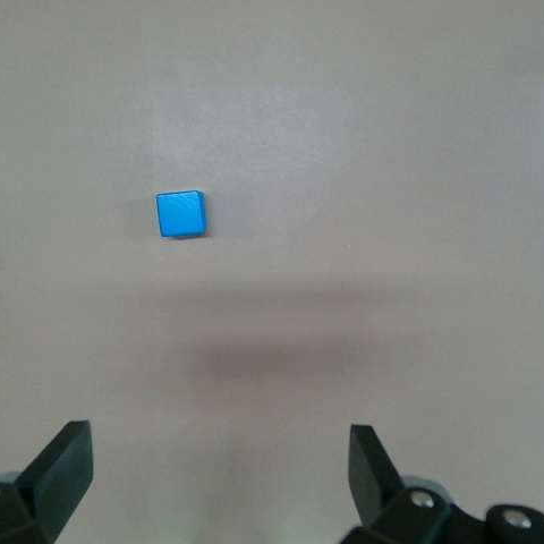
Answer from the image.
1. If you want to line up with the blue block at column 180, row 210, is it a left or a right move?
Confirmed: left.
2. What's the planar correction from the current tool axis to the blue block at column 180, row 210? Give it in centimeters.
The gripper should go 7.0 cm left and 9.3 cm up.
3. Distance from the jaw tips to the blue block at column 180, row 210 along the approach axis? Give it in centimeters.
About 35.7 cm, forward only.
